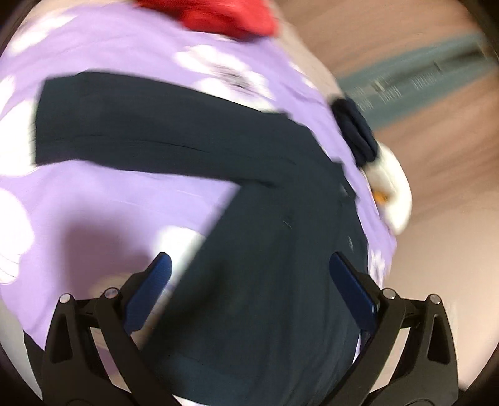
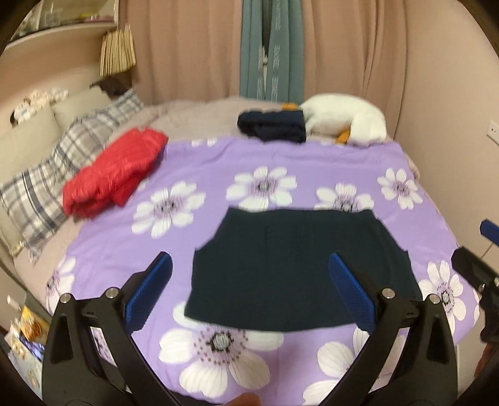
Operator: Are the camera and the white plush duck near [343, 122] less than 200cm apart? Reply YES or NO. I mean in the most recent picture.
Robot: YES
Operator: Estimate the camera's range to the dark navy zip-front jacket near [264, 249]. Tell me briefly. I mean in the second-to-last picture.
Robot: Depth: 24cm.
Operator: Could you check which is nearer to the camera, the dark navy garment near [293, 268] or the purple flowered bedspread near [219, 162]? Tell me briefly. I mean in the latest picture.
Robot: Going with the dark navy garment.
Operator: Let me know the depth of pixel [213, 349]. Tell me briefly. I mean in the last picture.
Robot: 28cm from the camera.
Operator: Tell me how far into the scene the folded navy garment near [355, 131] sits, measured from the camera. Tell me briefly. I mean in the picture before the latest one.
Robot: 63cm or so.
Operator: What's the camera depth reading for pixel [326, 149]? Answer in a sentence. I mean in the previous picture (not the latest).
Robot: The depth is 65cm.
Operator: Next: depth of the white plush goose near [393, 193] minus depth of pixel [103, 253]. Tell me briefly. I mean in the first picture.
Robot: Estimated 63cm.
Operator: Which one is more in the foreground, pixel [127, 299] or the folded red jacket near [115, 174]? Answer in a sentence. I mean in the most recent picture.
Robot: Pixel [127, 299] is in front.
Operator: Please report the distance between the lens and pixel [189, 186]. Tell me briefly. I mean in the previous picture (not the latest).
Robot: Estimated at 20cm.
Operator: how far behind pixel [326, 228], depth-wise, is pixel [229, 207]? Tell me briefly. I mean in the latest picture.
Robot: Something like 10cm.
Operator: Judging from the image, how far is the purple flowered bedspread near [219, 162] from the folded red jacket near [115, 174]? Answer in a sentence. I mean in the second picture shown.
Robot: They're about 43cm apart.
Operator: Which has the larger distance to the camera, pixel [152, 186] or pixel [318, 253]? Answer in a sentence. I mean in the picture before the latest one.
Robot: Pixel [318, 253] is further.
